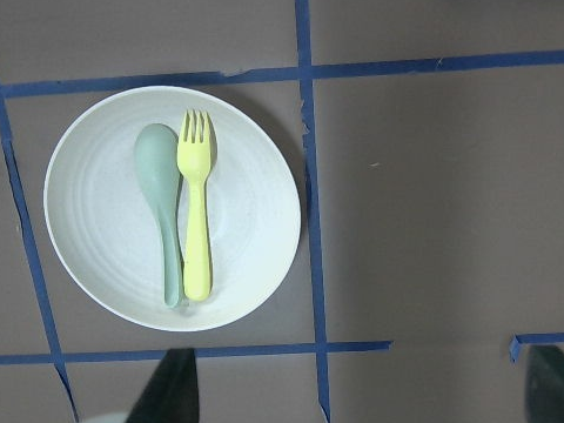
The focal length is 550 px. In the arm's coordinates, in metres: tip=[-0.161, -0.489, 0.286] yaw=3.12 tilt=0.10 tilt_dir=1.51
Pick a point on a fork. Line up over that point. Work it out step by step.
Fork: pixel (195, 139)
Going straight down, the gripper lands at: (344, 164)
Offset right in the picture ≈ -0.113 m
Offset up in the picture ≈ 0.025 m
Picture right, in the arm's axes = (cos(yaw), sin(yaw)) = (cos(3.12), sin(3.12)) = (-1.000, 0.022)
Picture up, in the arm's axes = (-sin(yaw), cos(yaw)) = (-0.022, -1.000)
Move = offset right · picture right + offset up · picture up = -0.113 · (-1.000, 0.022) + 0.025 · (-0.022, -1.000) = (0.112, -0.027) m
New position = tip + move = (-0.161, -0.489) + (0.112, -0.027) = (-0.049, -0.516) m
Length of the move = √(0.112² + (-0.027)²) = 0.115 m
Lined up to begin with (within 0.02 m)? 0.115 ≥ 0.02, so no
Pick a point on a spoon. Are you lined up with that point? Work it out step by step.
Spoon: pixel (159, 175)
Going straight down, the gripper lands at: (344, 164)
Offset right in the picture ≈ -0.142 m
Offset up in the picture ≈ -0.002 m
Picture right, in the arm's axes = (cos(yaw), sin(yaw)) = (cos(3.12), sin(3.12)) = (-1.000, 0.022)
Picture up, in the arm's axes = (-sin(yaw), cos(yaw)) = (-0.022, -1.000)
Move = offset right · picture right + offset up · picture up = -0.142 · (-1.000, 0.022) + (-0.002) · (-0.022, -1.000) = (0.142, -0.001) m
New position = tip + move = (-0.161, -0.489) + (0.142, -0.001) = (-0.019, -0.490) m
Length of the move = √(0.142² + (-0.001)²) = 0.142 m
Lined up (within 0.02 m)? 0.142 ≥ 0.02, so no
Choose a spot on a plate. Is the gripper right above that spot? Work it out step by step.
Plate: pixel (98, 216)
Going straight down, the gripper lands at: (344, 164)
Offset right in the picture ≈ -0.201 m
Offset up in the picture ≈ -0.038 m
Picture right, in the arm's axes = (cos(yaw), sin(yaw)) = (cos(3.12), sin(3.12)) = (-1.000, 0.022)
Picture up, in the arm's axes = (-sin(yaw), cos(yaw)) = (-0.022, -1.000)
Move = offset right · picture right + offset up · picture up = -0.201 · (-1.000, 0.022) + (-0.038) · (-0.022, -1.000) = (0.202, 0.034) m
New position = tip + move = (-0.161, -0.489) + (0.202, 0.034) = (0.041, -0.455) m
Length of the move = √(0.202² + 0.034²) = 0.205 m
Lined up (within 0.02 m)? 0.205 ≥ 0.02, so no
